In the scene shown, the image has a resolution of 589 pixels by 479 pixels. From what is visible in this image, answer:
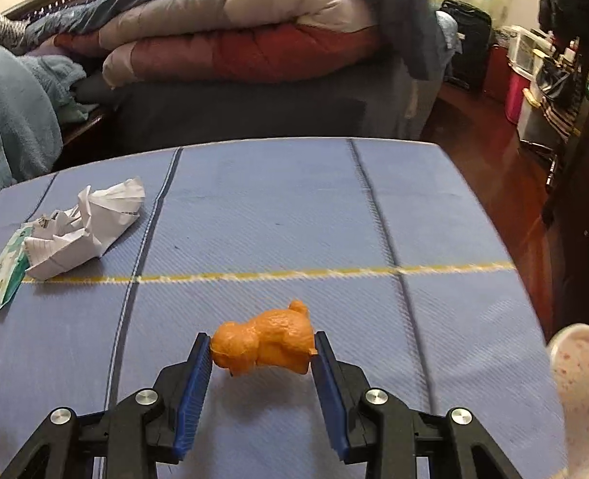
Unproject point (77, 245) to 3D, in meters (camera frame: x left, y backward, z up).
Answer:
(0.136, -0.151, -0.001)

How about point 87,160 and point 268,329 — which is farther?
point 87,160

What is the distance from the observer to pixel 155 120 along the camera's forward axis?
0.513m

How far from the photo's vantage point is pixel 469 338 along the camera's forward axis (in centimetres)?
14.5

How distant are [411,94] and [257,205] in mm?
300

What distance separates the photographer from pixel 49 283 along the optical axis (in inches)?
6.46

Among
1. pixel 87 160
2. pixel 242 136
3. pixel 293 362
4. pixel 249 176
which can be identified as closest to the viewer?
pixel 293 362

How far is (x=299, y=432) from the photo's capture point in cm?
11.5

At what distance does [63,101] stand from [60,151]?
112mm

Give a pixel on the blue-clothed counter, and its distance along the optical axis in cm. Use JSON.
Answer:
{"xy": [264, 222], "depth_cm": 20.2}

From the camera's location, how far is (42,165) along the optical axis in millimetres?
396

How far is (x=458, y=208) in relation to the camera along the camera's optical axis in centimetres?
21.9

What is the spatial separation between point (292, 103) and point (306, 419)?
363 millimetres

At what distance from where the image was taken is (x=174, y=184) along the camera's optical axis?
0.232 m

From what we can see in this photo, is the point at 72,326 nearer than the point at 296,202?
Yes

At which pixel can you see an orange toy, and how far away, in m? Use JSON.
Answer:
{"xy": [264, 341], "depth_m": 0.105}

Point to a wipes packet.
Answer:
[1,283]

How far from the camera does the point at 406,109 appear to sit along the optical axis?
0.378 m

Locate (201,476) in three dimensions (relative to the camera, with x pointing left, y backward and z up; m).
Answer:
(0.040, -0.098, -0.108)

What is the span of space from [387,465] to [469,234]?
0.642 feet
